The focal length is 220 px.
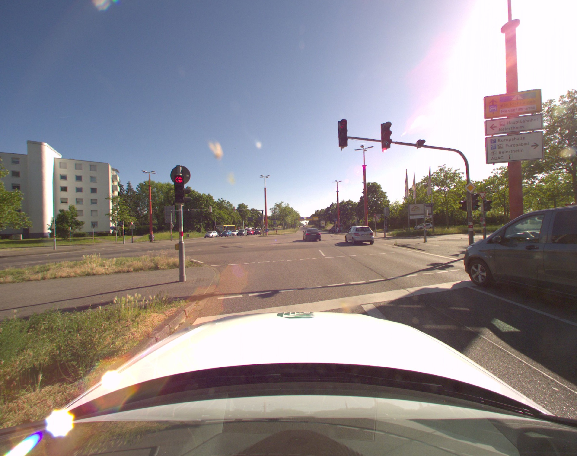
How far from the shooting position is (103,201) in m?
57.2

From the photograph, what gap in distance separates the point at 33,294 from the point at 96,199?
65668 millimetres

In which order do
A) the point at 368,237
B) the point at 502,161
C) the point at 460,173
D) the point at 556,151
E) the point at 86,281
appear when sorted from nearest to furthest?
the point at 86,281, the point at 502,161, the point at 368,237, the point at 556,151, the point at 460,173

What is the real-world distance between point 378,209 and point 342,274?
6268cm

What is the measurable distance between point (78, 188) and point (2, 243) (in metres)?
18.9

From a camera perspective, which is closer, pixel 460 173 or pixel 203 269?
pixel 203 269

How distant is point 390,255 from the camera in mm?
11957

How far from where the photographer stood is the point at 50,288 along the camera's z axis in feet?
22.0

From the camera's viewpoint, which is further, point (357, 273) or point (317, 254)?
point (317, 254)

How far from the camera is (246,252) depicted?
14.9 meters

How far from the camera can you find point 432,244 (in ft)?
54.9

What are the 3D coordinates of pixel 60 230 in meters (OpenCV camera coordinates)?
(-42.75, 0.47, 42.92)

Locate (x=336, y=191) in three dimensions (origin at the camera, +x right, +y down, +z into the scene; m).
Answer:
(11.90, -8.82, 54.77)

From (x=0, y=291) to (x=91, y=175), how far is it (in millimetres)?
65487

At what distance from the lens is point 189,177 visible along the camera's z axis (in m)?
7.04

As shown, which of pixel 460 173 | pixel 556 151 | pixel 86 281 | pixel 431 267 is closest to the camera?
pixel 86 281

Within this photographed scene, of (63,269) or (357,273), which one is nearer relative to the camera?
(357,273)

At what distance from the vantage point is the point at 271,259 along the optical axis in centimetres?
1125

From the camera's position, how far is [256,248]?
1768cm

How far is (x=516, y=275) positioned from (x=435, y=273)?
2.42 metres

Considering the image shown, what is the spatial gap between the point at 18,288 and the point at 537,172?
1481 inches

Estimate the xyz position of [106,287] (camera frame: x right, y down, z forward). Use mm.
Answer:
(-5233, 1691, 6582)

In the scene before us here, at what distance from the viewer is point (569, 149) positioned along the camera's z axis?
831 inches
